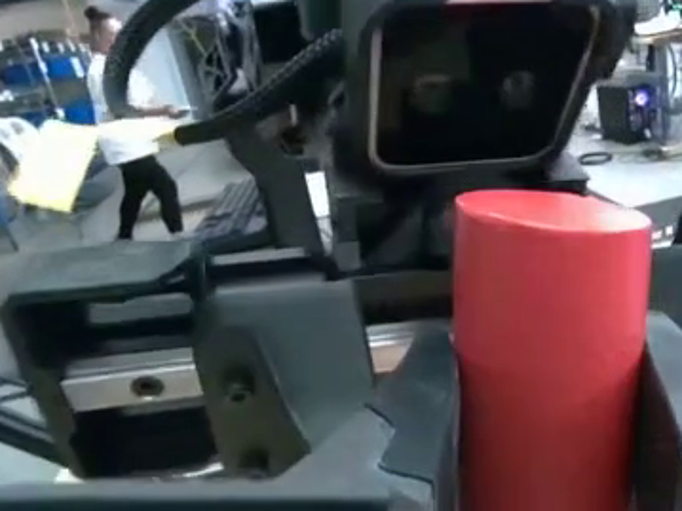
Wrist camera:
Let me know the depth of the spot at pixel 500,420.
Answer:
0.084 m
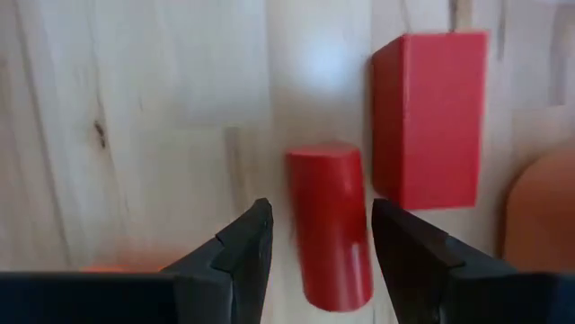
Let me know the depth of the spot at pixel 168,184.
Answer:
0.129 m
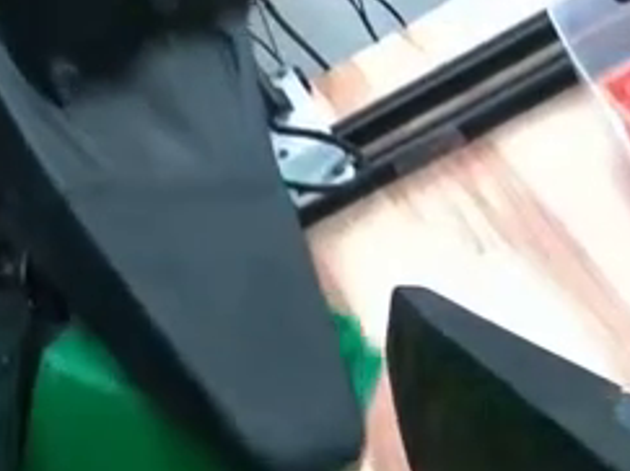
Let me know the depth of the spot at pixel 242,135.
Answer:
0.105 m
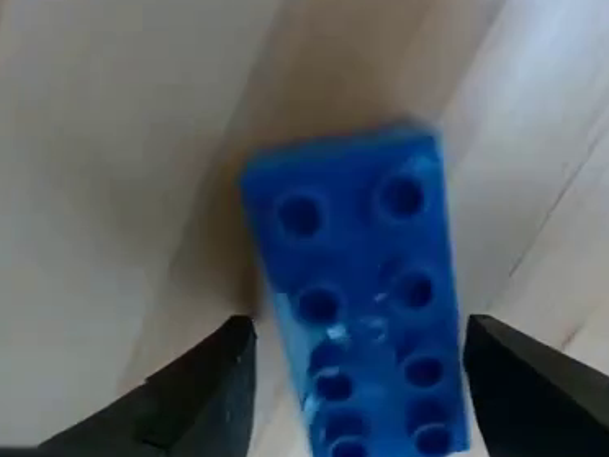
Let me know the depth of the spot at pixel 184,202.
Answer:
0.106 m
